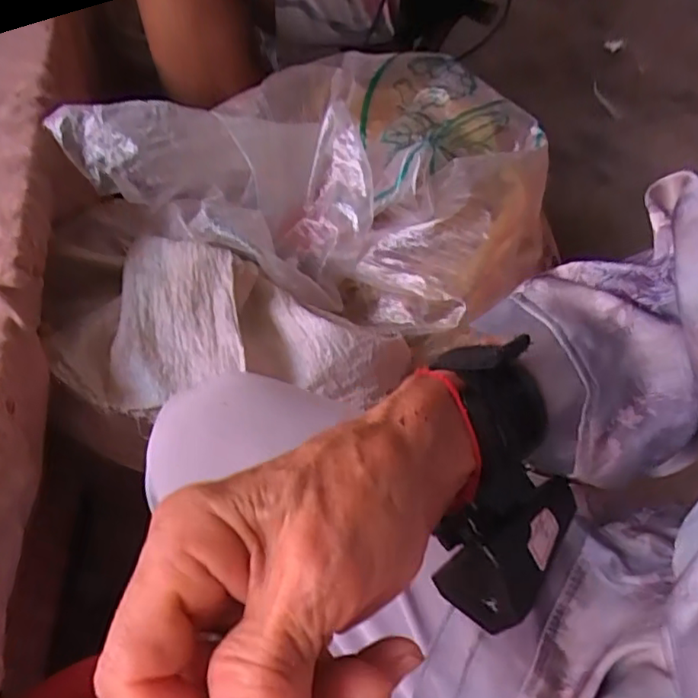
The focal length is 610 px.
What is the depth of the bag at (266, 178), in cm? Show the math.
Edge pixels: (50, 130), (545, 133)
True size ~ 48.7 cm
Size in pixels = sqrt((545 - 50)**2 + (133 - 130)**2) = 495 px
Distance = focal length * true size / size in pixels = 610 * 48.7 / 495 = 60.0 cm
